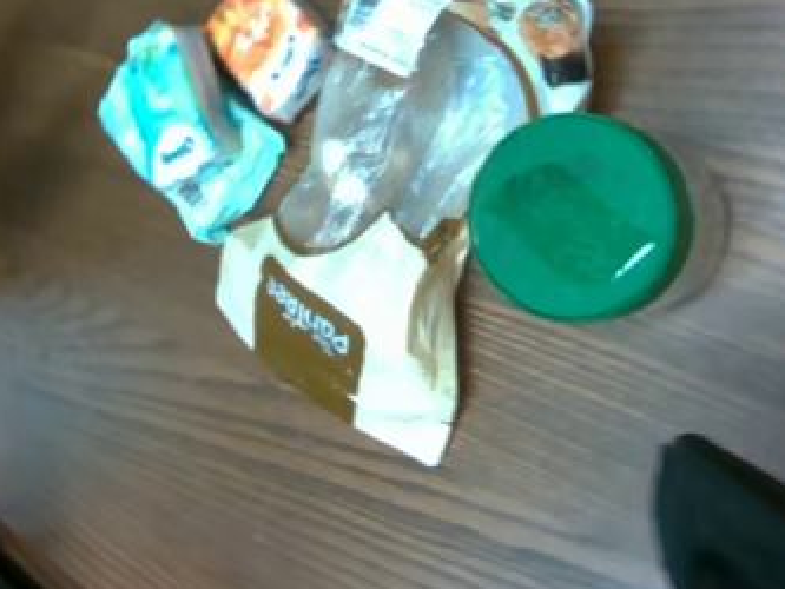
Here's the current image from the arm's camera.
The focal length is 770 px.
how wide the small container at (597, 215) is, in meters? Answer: 0.062
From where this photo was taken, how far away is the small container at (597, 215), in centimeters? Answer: 23.1
